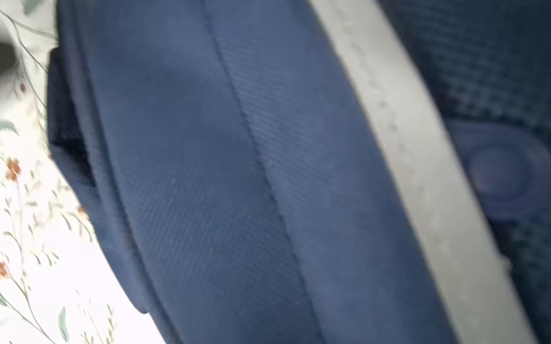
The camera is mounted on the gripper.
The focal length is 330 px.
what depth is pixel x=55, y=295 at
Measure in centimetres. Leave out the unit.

20.8

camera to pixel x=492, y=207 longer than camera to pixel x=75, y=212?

no

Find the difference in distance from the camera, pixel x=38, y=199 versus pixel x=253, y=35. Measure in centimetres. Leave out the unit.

15.9

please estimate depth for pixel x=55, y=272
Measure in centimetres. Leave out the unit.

21.0

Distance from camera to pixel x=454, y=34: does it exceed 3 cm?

yes

